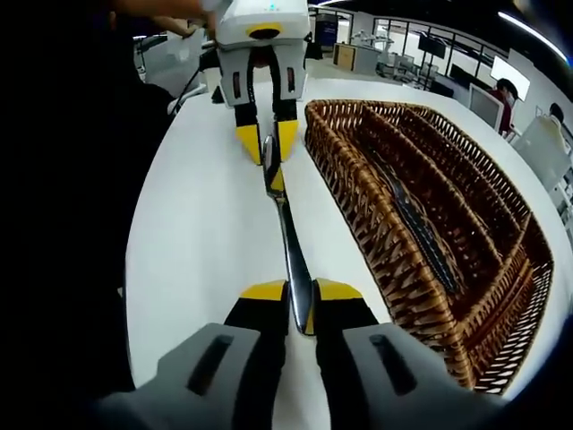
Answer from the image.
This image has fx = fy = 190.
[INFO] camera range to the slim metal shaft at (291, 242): 144 mm.
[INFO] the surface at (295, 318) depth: 108 mm.
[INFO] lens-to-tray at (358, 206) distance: 134 mm.
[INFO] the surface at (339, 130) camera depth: 244 mm.
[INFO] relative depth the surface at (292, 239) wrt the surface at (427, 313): 74 mm.
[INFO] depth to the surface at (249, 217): 161 mm.
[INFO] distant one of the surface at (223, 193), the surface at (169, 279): The surface at (223, 193).
